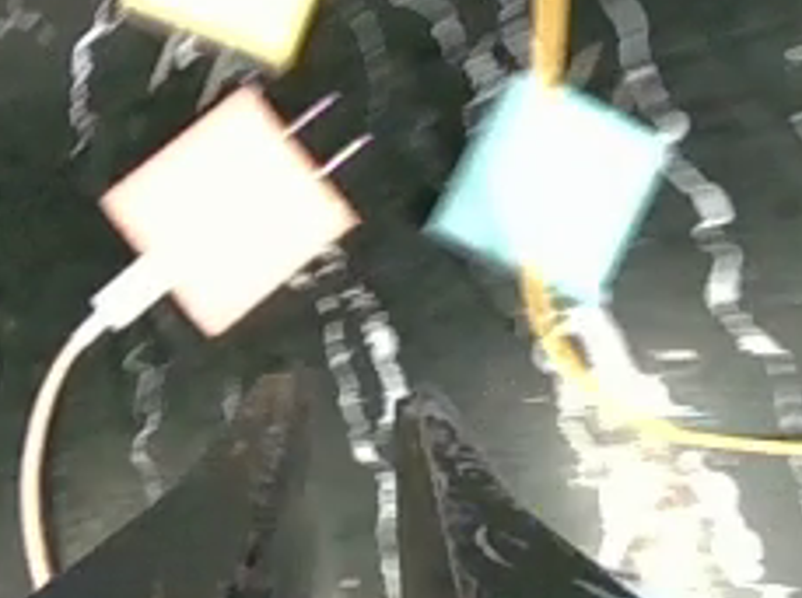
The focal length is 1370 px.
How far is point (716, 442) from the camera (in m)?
0.343
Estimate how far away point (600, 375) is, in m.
0.343
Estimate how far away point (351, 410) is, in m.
0.340
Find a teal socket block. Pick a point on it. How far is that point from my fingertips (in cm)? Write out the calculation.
Where the fingertips would meet: pixel (362, 413), depth ~ 14.9 cm
Teal socket block: pixel (551, 190), depth ~ 31.8 cm
Ahead = object depth - fingertip depth = 31.8 - 14.9 = 16.9 cm
Right of the fingertips ~ 4.2 cm
Down from the fingertips ~ -3.0 cm
Straight-line distance = sqrt(ahead**2 + right**2 + down**2) = sqrt(16.9**2 + 4.2**2 + (-3.0)**2) = 17.7 cm
